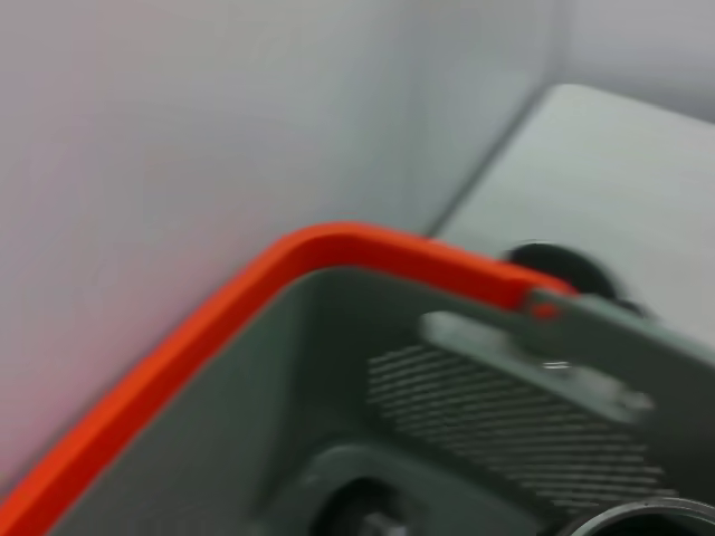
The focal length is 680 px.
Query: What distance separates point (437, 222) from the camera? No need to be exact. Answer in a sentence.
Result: As far as I can tell, point (437, 222) is 625 millimeters from the camera.
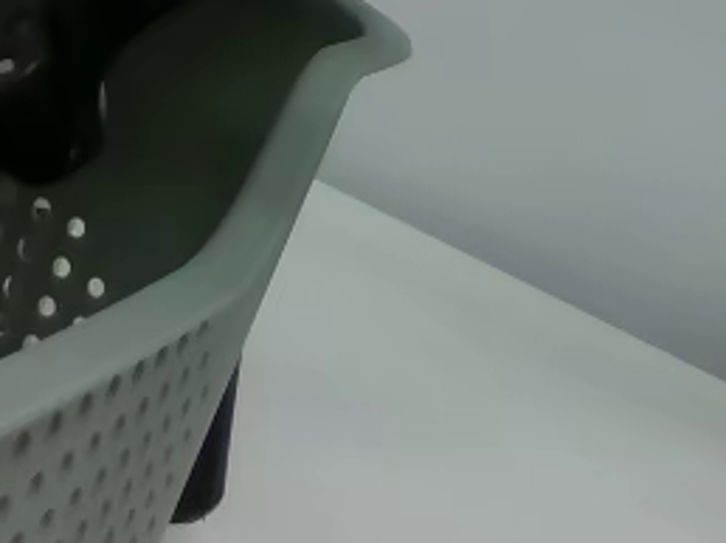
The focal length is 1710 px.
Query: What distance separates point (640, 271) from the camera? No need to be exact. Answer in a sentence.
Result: As far as I can tell, point (640, 271) is 904 millimeters from the camera.
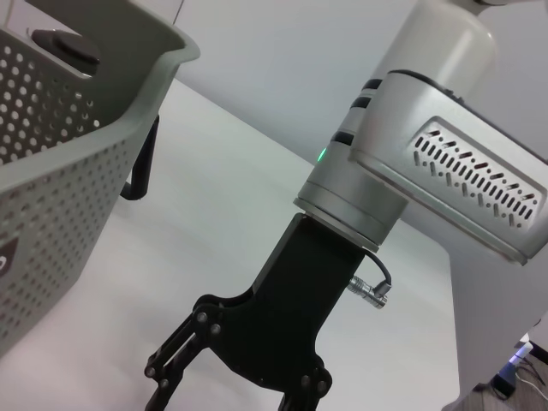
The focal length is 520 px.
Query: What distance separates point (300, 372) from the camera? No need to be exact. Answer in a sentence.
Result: As far as I can tell, point (300, 372) is 283 millimeters from the camera.
